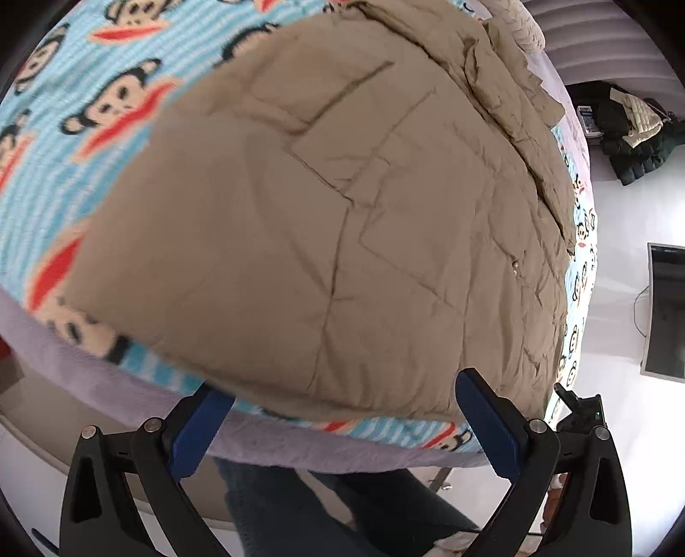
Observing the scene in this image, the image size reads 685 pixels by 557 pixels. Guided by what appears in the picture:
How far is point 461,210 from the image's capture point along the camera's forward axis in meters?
0.17

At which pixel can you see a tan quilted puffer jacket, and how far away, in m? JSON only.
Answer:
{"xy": [343, 214], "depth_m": 0.124}

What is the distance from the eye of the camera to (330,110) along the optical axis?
0.12 meters

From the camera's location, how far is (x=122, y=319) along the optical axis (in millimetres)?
81

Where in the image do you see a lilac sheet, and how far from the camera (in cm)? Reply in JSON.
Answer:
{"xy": [299, 450], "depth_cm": 15.0}

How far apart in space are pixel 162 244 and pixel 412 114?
0.17m

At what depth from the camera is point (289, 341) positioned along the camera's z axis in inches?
4.38

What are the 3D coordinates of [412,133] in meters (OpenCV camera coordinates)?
(0.044, -0.105, 0.147)

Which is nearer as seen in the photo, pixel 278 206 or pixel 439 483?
pixel 278 206

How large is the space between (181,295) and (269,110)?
9.5cm

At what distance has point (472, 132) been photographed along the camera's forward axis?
0.616 feet

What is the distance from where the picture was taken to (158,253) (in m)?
0.09

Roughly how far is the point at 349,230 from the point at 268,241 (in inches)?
1.57

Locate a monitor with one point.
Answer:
[665, 308]

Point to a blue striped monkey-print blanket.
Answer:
(85, 108)

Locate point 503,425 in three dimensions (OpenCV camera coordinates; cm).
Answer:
(4.9, 4.1, 6.4)

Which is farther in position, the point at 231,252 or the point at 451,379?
the point at 451,379

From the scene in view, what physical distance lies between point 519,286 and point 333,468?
23.7cm

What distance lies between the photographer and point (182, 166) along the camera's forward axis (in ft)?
0.28

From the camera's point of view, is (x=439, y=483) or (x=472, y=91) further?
(x=439, y=483)

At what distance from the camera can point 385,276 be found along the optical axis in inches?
5.34
